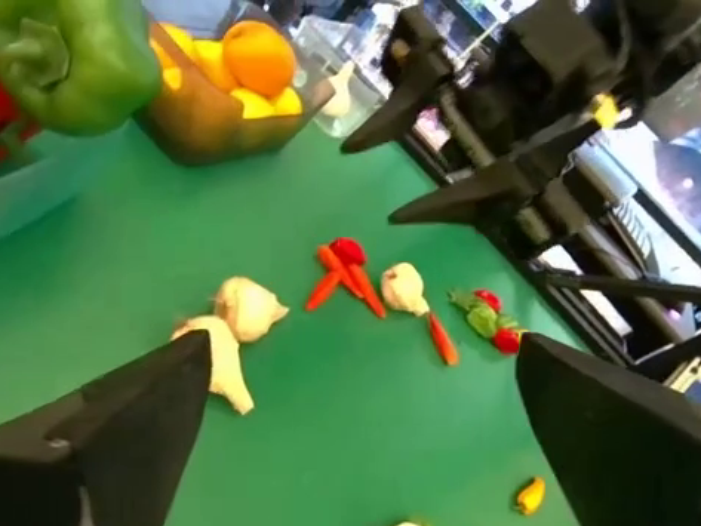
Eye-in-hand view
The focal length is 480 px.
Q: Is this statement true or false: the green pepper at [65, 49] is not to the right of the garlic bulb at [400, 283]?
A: True
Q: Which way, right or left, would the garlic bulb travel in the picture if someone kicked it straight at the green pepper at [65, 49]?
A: Left
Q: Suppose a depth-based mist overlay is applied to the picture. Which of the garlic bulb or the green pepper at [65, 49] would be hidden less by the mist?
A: The green pepper
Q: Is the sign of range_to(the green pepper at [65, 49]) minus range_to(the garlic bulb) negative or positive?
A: Negative
